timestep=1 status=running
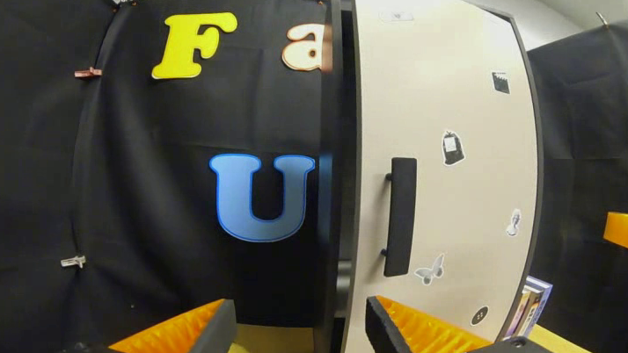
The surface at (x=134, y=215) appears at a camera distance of 79.1 centimetres.
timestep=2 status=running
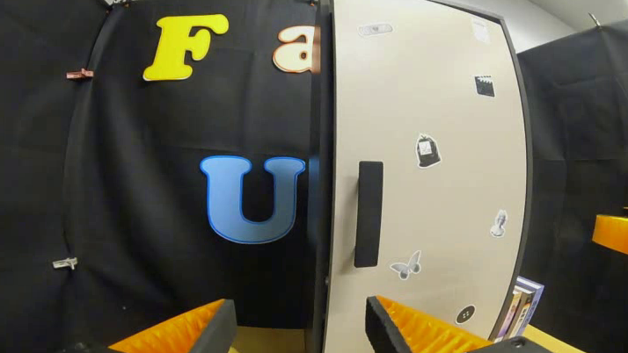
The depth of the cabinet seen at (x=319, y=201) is 40.3 centimetres.
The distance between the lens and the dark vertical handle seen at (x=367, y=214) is 36.8 centimetres.
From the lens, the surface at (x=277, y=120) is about 88.5 centimetres away.
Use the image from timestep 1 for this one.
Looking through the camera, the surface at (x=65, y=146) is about 65.3 centimetres away.
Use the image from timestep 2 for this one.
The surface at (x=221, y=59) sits 85.6 centimetres from the camera.
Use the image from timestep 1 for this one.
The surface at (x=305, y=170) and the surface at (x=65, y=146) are 82.4 centimetres apart.
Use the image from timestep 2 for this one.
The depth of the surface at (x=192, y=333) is 10.6 centimetres.
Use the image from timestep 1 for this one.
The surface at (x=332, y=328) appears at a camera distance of 38.2 centimetres.
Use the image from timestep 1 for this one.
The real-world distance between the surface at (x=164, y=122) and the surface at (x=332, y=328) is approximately 82.9 centimetres.
